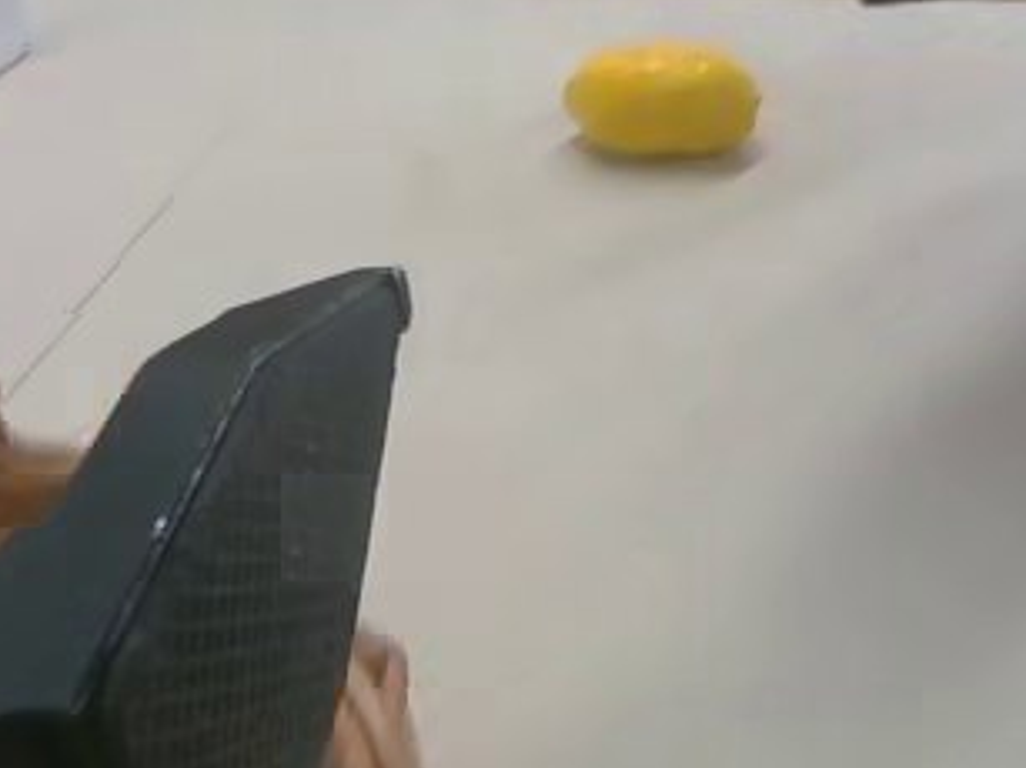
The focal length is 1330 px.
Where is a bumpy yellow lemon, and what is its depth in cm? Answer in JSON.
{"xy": [660, 98], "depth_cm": 53.1}
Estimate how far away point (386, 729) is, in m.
0.191
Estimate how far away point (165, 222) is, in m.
0.520
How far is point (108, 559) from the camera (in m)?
0.061
